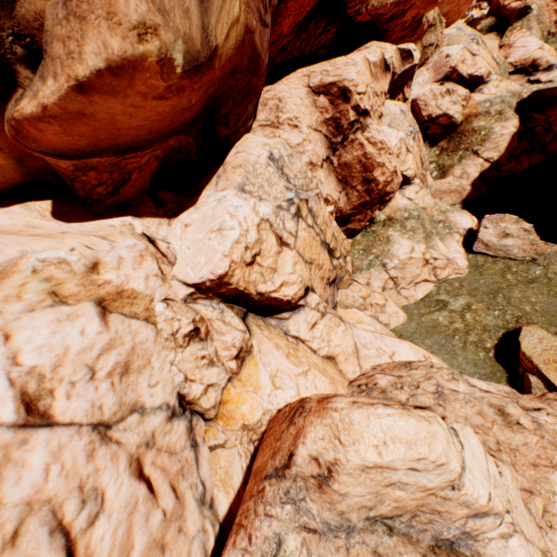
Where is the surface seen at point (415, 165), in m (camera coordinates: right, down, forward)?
(7.98, -6.56, 16.22)

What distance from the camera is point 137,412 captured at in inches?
240

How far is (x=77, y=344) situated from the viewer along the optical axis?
542 cm

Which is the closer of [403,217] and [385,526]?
[385,526]

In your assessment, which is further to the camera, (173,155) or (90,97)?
(173,155)

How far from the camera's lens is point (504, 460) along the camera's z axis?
659cm

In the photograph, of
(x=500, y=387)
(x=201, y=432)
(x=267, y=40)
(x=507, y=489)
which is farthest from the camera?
(x=267, y=40)

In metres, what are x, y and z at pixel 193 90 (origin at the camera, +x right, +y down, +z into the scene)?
(-2.03, -4.48, 6.65)

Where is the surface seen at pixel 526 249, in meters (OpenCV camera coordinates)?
(12.19, -1.44, 13.71)

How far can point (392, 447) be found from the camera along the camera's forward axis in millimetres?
4301

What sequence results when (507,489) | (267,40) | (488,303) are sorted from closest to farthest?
(507,489)
(267,40)
(488,303)

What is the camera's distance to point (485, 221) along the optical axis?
15.5 meters

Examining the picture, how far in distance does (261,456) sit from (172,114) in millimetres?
8511

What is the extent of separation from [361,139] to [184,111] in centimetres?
870

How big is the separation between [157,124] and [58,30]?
2231 millimetres

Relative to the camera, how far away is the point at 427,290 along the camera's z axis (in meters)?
14.5

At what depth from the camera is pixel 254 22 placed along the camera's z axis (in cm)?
783

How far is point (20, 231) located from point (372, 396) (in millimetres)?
9896

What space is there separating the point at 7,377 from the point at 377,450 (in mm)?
5839

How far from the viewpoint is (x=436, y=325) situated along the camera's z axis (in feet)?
41.9

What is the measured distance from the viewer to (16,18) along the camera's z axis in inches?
205

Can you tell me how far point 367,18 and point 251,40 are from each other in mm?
11860

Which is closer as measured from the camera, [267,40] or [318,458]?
[318,458]
